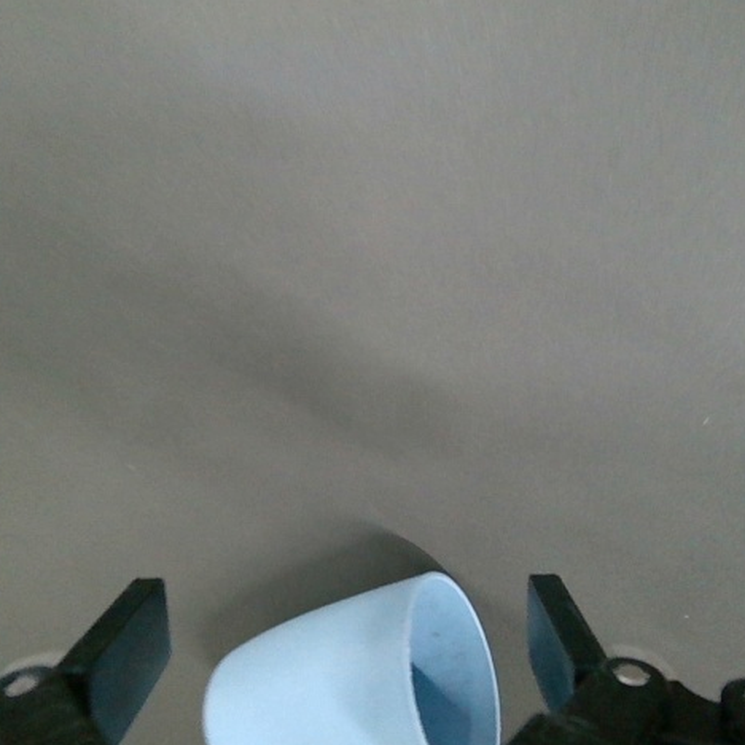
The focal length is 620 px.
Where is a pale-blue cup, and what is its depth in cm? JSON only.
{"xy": [352, 677], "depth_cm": 19.0}
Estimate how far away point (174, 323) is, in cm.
25.2
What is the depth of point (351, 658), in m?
0.195
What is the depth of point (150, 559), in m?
0.293
